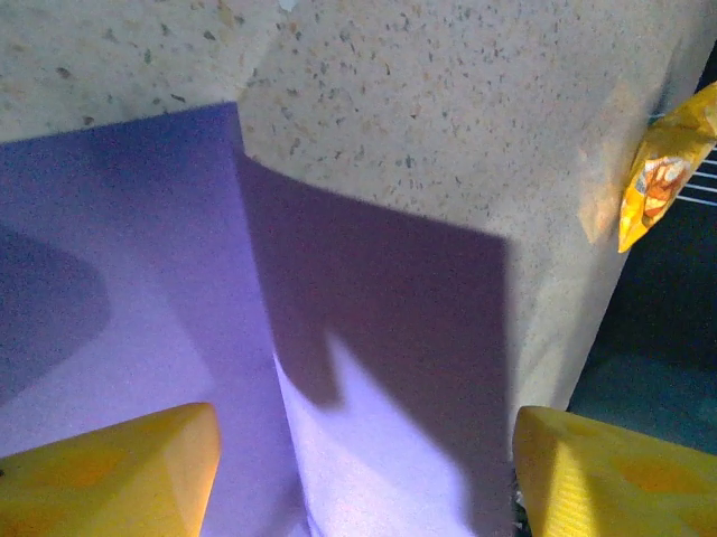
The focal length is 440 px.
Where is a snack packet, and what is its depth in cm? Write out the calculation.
Position in the image: (676, 144)
Edges: (639, 146), (686, 181)
Size in pixels = √((686 - 639)² + (181 - 146)²) = 59 px
Actual size ≈ 5.2 cm
Distance = focal length · actual size / size in pixels = 440 · 5.2 / 59 = 38.8 cm
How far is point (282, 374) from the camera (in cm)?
14.2
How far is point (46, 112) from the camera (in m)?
0.077
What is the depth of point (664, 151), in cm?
38.1
